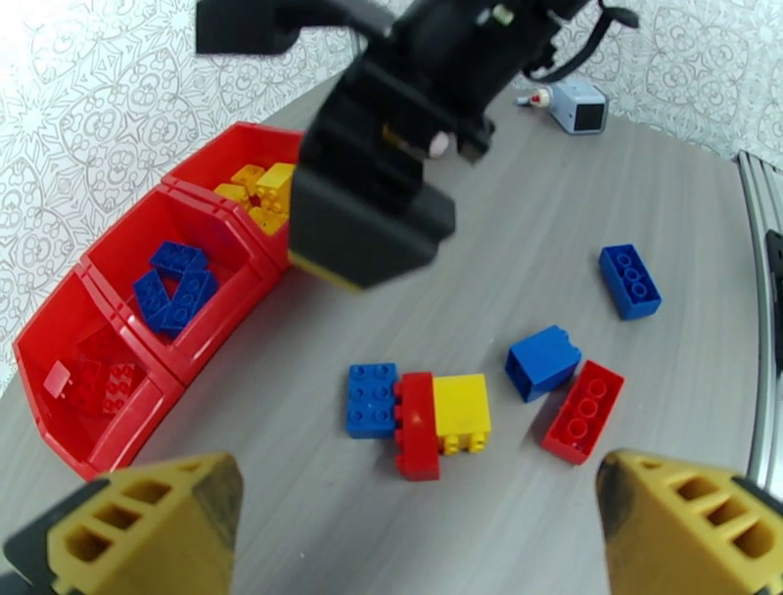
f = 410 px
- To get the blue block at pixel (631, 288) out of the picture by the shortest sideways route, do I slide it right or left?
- Right
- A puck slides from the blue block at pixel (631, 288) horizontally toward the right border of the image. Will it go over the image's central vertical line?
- No
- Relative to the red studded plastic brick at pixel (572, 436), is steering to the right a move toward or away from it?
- Toward
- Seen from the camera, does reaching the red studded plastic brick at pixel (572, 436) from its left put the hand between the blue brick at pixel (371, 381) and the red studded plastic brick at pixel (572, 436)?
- Yes
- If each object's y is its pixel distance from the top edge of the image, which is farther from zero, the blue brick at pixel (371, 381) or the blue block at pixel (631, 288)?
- The blue brick
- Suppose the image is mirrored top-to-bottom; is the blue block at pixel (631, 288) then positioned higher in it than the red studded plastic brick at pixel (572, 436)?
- No
